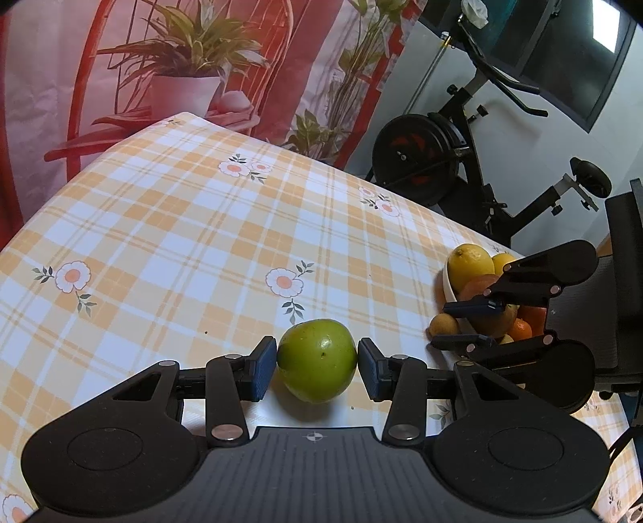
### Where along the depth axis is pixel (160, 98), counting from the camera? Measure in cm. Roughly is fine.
Its depth is about 39 centimeters.

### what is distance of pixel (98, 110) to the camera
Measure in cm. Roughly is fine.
About 31 centimeters.

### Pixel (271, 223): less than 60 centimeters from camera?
yes

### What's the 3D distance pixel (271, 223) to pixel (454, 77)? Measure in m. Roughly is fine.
I get 1.61 meters.

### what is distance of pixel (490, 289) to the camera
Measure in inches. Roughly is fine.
It's about 8 inches away.

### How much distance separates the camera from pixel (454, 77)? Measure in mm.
Pixel (454, 77) sits about 1246 millimeters away.

